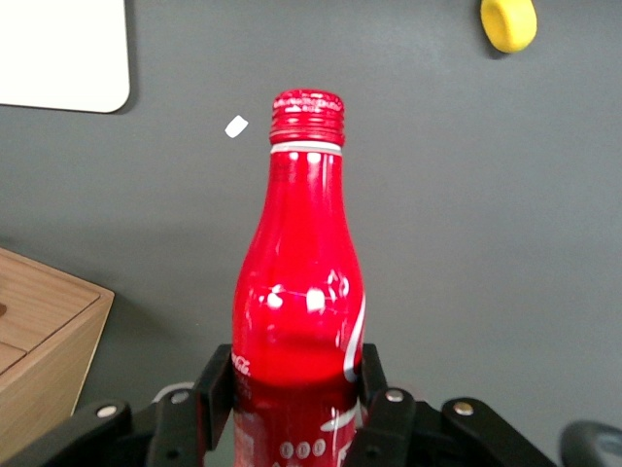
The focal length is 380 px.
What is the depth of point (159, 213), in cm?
53.9
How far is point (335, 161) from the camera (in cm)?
13.6
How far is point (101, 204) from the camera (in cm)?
53.2
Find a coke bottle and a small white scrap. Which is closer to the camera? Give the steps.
Coke bottle: pixel (298, 302), depth ~ 12.5 cm
Small white scrap: pixel (238, 124), depth ~ 51.0 cm
Depths: 12.5 < 51.0
Answer: coke bottle
